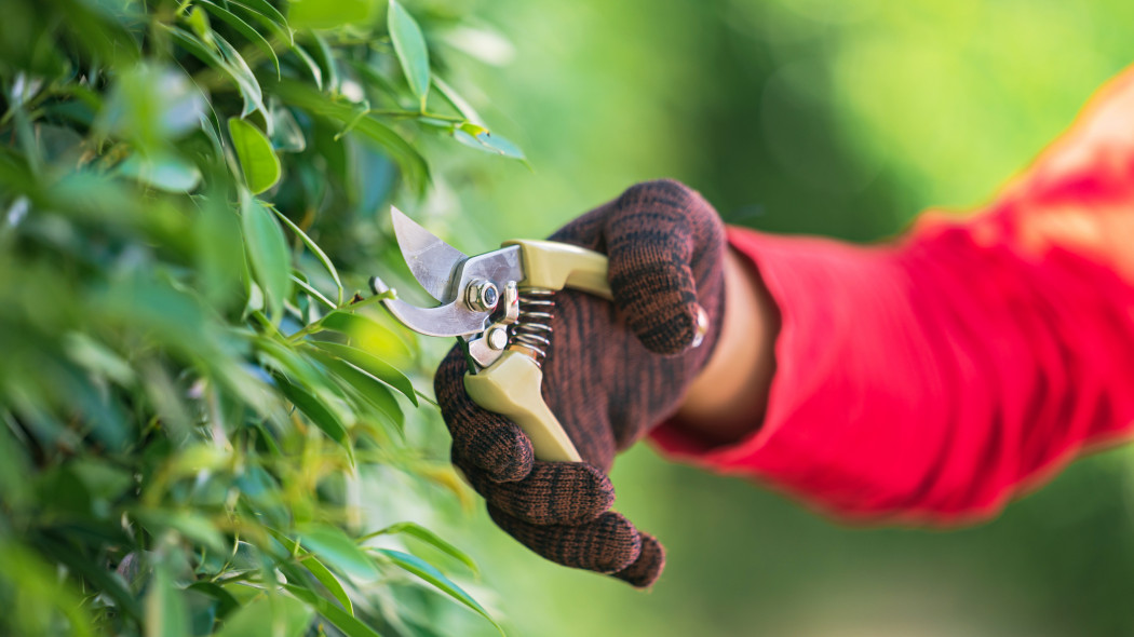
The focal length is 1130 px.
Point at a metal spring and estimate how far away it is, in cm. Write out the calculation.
Pixel: (535, 322)
Edges: (536, 288), (536, 363)
Apparent size = 363 - 288 = 75 px
Actual size ≈ 2.8 cm
Distance = focal length * actual size / apparent size = 1130 * 2.8 / 75 = 42.2 cm
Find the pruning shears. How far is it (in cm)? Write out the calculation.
Pixel: (499, 317)
Edges: (394, 208), (579, 460)
Apparent size = sqrt((579 - 394)^2 + (460 - 208)^2) = 313 px
Actual size ≈ 11.0 cm
Distance = focal length * actual size / apparent size = 1130 * 11.0 / 313 = 39.7 cm
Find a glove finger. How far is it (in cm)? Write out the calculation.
Pixel: (664, 262)
Edges: (658, 180), (672, 353)
Apparent size = sqrt((672 - 658)^2 + (353 - 180)^2) = 174 px
Actual size ≈ 6.6 cm
Distance = focal length * actual size / apparent size = 1130 * 6.6 / 174 = 42.9 cm
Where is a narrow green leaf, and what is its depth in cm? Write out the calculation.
Pixel: (361, 127)
Edges: (280, 81), (428, 172)
Apparent size = sqrt((428 - 280)^2 + (172 - 81)^2) = 174 px
Actual size ≈ 5.9 cm
Distance = focal length * actual size / apparent size = 1130 * 5.9 / 174 = 38.3 cm
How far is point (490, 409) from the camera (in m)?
0.40
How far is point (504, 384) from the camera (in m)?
0.39
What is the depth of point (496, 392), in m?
0.39
